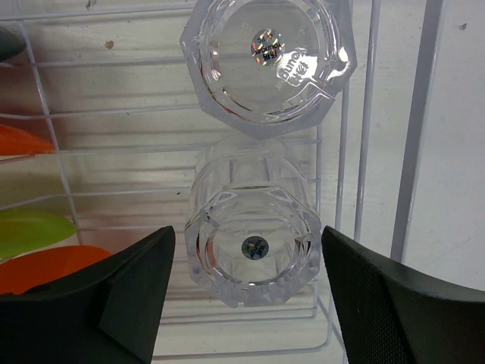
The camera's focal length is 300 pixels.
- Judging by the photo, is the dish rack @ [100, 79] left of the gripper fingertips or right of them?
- left
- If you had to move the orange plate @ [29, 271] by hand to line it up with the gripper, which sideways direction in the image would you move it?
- right
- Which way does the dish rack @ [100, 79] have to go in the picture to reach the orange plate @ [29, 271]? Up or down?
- down
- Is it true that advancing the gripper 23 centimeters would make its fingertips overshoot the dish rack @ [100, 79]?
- yep
